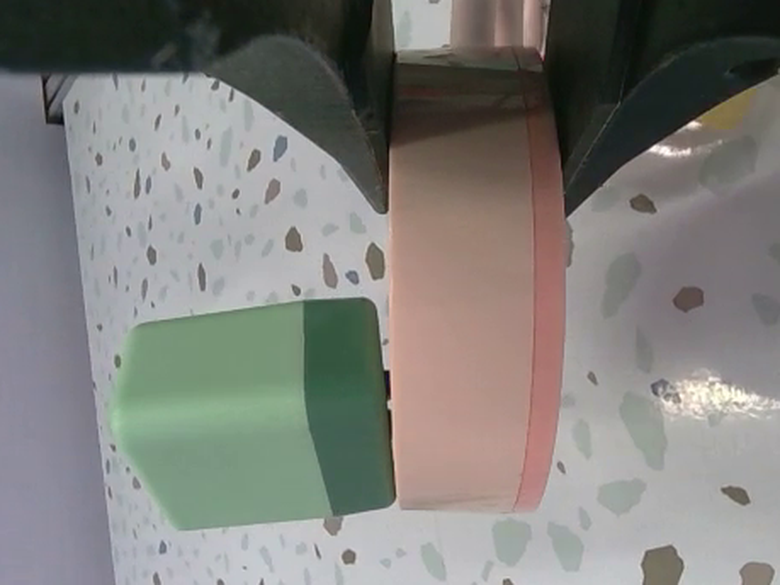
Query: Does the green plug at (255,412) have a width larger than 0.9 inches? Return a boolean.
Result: True
